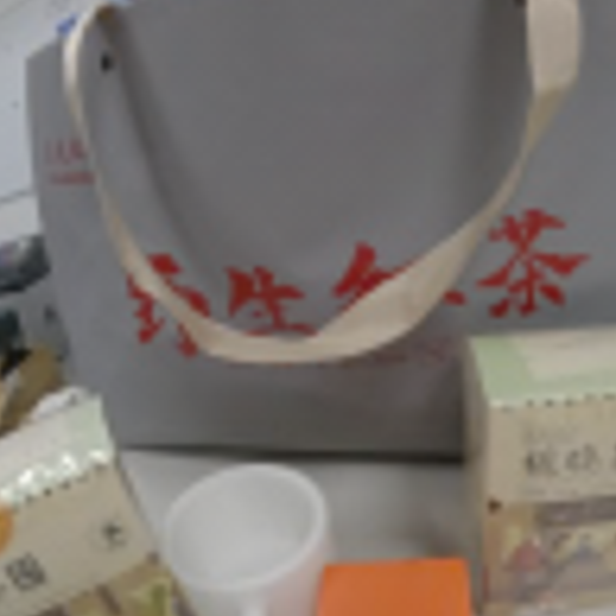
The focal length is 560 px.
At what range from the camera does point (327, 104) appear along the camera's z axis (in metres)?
0.165

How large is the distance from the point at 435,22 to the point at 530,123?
0.042m

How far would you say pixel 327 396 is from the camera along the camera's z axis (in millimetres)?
244

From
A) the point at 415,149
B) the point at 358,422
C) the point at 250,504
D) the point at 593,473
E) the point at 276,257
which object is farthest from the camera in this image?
the point at 358,422

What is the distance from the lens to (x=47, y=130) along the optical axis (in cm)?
24.1

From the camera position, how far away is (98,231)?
0.245 m

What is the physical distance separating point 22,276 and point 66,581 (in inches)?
117.51

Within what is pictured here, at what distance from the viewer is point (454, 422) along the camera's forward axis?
0.243m

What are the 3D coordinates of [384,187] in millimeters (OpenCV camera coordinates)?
(23, -40, 177)

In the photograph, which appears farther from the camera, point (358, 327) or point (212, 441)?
point (212, 441)

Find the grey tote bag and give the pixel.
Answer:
(396, 187)

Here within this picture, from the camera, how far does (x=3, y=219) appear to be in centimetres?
315.5

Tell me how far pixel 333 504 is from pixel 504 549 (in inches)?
4.80

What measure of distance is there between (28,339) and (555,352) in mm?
2898

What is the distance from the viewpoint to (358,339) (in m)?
0.178

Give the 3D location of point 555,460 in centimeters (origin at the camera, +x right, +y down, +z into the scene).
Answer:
(6.9, 4.2, 14.1)

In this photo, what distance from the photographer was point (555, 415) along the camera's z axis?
5.27 inches

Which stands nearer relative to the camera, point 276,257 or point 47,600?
point 47,600
